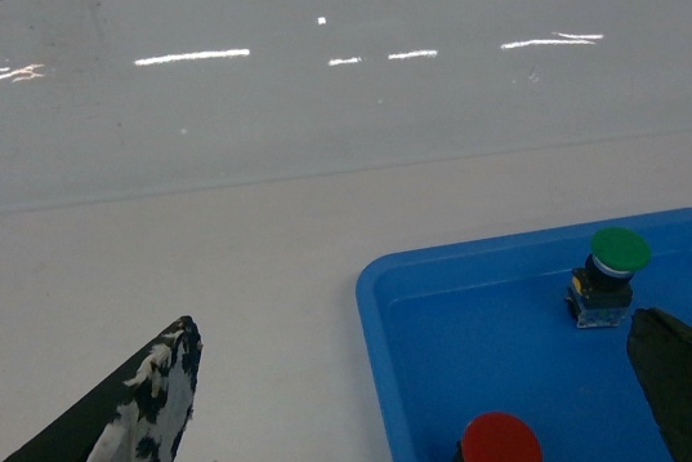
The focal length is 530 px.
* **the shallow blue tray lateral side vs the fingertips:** Right.
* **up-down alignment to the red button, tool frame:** 152 millimetres down.
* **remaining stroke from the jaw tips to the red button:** 86 millimetres.
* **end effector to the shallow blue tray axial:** 213 millimetres.
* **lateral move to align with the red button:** 52 millimetres right.
